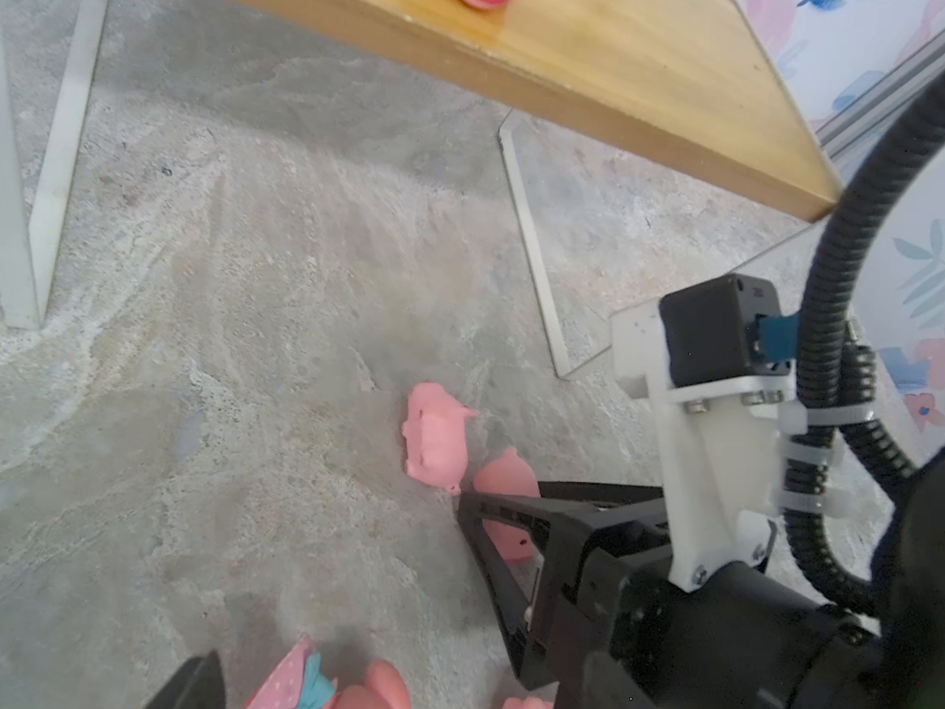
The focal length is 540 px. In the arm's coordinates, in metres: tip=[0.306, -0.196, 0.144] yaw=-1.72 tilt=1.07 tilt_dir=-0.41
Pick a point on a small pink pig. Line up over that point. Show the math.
Small pink pig: at (436, 417)
Spot straight below the gripper: (266, 695)
Error right in the picture ≈ 0.066 m
Error up in the picture ≈ 0.105 m
Picture right, in the arm's axes = (cos(yaw), sin(yaw)) = (cos(-1.72), sin(-1.72)) = (-0.149, -0.989)
Picture up, in the arm's axes = (-sin(yaw), cos(yaw)) = (0.989, -0.149)
Move = error right × picture right + error up × picture up = 0.066 × (-0.149, -0.989) + 0.105 × (0.989, -0.149) = (0.094, -0.081) m
Target = tip + move = (0.306, -0.196) + (0.094, -0.081) = (0.400, -0.277) m
Distance to move = √(0.094² + (-0.081)²) = 0.124 m
Lined up to begin with (within 0.02 m)? 0.124 ≥ 0.02, so no
